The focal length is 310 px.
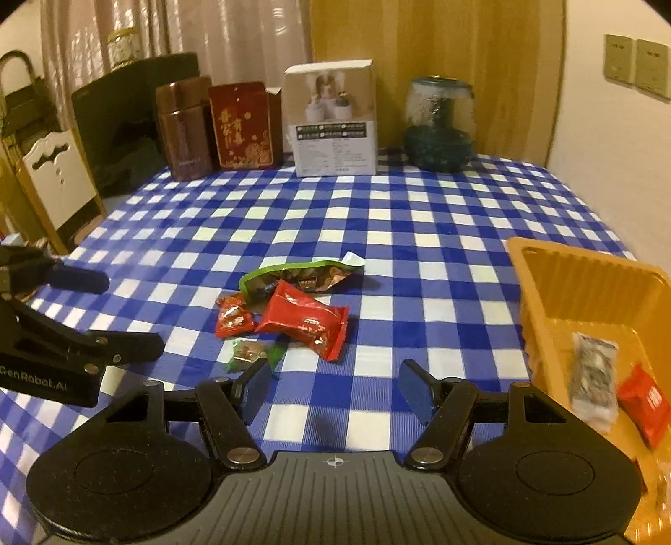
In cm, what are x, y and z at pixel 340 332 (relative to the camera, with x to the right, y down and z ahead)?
(0.5, 3.2, 23.5)

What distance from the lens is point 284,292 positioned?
0.24 meters

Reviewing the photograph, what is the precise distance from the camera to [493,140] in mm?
532

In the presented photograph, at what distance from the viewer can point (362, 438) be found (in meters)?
0.18

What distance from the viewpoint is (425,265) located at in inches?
12.02

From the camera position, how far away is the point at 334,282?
0.28 m

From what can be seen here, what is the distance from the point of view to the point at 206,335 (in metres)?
0.25

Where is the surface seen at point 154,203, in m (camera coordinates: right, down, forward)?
(-0.307, -0.147, 0.459)

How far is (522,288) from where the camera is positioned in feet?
0.60

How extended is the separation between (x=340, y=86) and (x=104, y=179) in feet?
2.56

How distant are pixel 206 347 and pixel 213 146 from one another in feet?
1.42

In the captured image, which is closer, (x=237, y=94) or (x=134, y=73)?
(x=237, y=94)

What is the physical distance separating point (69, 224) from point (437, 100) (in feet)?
5.03

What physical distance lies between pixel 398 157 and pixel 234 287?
1.325 feet

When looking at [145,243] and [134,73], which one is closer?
[145,243]

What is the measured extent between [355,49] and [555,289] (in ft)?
1.67

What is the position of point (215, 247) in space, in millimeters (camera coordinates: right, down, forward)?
(-140, -50, 351)

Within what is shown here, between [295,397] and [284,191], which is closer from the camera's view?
[295,397]

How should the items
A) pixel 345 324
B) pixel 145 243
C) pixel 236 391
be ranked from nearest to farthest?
pixel 236 391, pixel 345 324, pixel 145 243

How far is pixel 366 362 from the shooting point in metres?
0.23

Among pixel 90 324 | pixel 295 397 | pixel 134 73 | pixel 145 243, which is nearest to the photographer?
pixel 295 397

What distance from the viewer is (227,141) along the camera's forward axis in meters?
0.49

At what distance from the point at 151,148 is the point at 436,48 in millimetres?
704
